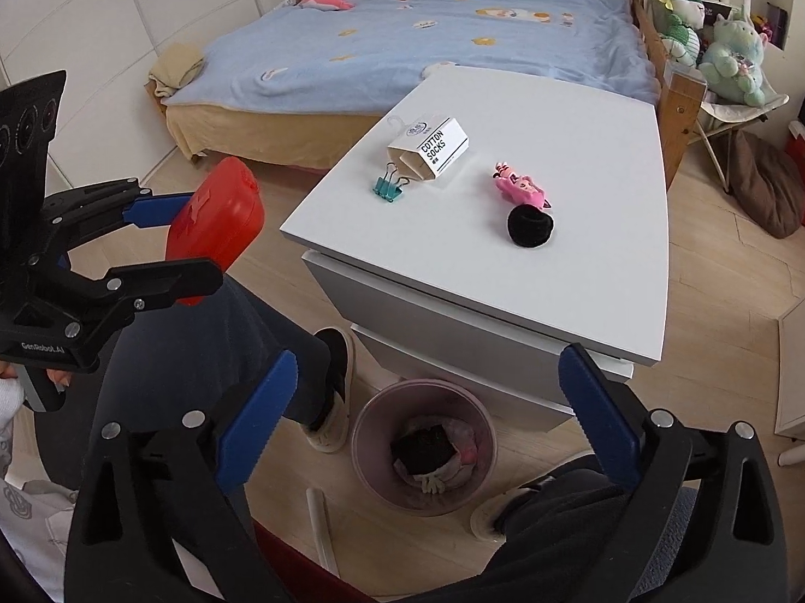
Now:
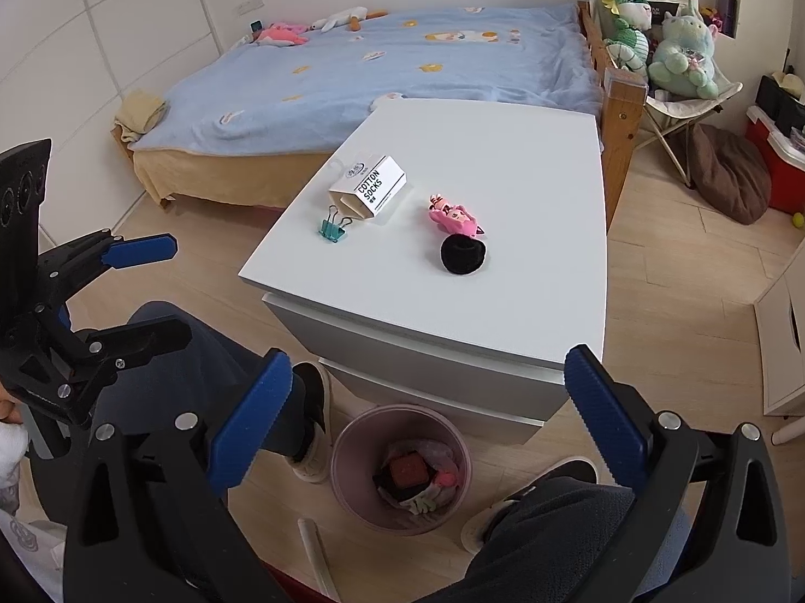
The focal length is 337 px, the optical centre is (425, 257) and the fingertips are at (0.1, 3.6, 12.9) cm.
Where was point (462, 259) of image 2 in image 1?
[530, 232]
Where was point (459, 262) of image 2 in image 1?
[526, 234]
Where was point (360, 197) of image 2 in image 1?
[423, 157]
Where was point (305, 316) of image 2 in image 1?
[347, 277]
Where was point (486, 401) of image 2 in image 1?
[521, 383]
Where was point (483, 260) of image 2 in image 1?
[549, 235]
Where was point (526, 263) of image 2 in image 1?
[592, 243]
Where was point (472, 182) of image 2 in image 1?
[534, 156]
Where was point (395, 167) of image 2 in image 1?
[459, 130]
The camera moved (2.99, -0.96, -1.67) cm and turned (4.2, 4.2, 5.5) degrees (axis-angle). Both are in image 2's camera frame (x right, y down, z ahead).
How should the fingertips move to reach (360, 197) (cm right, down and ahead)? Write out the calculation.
In image 1: (423, 157)
Lens distortion: small
With the camera's turn undone = (423, 157) rotated by (-4.2, -4.2, -5.5) degrees = (390, 185)
Disparity in x = 390 − 360 = 30 px
Pixels from centre = 390 − 425 = -35 px
Depth = (focal length × move right − pixels from centre × move ahead) ÷ disparity = (337 × 2.99 − (-35) × (-1.67)) ÷ 30 = (1007.63 − 58.45) ÷ 30 = 949.18 ÷ 30 = 31.6 cm
Right of the camera ≈ -6.2 cm
Down from the camera ≈ -5.8 cm
Offset = (right, down, depth) − fingertips = (-6.2, -5.8, 31.6) − (0.1, 3.6, 12.9) = (-6.3, -9.4, 18.7) cm
Would the fingertips close on that exact spot? no
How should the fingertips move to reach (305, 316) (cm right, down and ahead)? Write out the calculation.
In image 1: (347, 277)
Lens distortion: too large to triangulate
Estimated depth ≈ 32.5 cm
Right of the camera ≈ -12.2 cm
Down from the camera ≈ 6.0 cm
Offset = (right, down, depth) − fingertips = (-12.2, 6.0, 32.5) − (0.1, 3.6, 12.9) = (-12.3, 2.4, 19.6) cm
Would the fingertips close on that exact spot? no
